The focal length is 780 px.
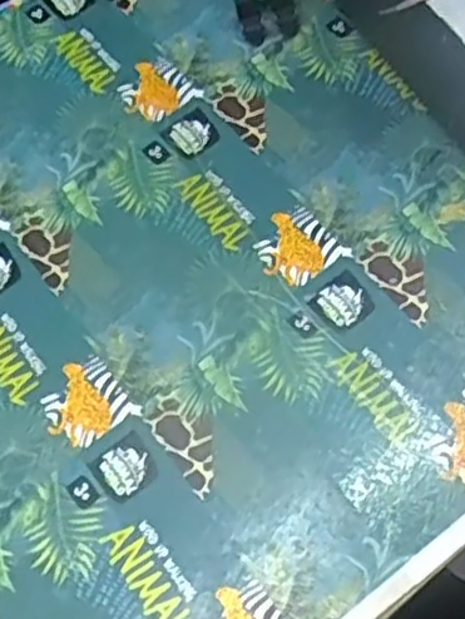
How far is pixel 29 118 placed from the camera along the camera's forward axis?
0.513 m

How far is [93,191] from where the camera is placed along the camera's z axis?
0.482 meters

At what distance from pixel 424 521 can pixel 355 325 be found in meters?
0.108

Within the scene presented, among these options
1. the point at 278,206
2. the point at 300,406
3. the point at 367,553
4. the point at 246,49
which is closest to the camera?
the point at 367,553

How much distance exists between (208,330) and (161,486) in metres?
0.086

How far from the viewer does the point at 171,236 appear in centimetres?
45.7

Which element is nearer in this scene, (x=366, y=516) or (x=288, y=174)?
(x=366, y=516)

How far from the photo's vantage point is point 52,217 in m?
0.479

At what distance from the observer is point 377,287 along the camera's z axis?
0.418 meters

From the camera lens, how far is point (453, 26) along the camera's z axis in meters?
0.381

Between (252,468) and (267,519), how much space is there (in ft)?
0.088

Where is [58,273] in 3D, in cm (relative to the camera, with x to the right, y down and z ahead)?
(-9.8, -2.0, 46.3)

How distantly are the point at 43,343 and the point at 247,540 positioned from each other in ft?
0.519

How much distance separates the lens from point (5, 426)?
429 mm

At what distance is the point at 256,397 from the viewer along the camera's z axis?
410 millimetres

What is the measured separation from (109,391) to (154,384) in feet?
0.080

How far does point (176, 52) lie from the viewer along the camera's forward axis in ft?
1.695

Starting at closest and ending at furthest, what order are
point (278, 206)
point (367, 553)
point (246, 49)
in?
point (367, 553) → point (278, 206) → point (246, 49)

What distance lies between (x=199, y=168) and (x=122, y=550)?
0.220 m

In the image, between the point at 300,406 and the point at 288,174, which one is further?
the point at 288,174

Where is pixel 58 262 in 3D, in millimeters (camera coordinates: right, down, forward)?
(-99, -27, 466)

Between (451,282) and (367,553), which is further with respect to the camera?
(451,282)

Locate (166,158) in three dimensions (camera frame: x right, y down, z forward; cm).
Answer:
(-3.9, -9.1, 48.1)
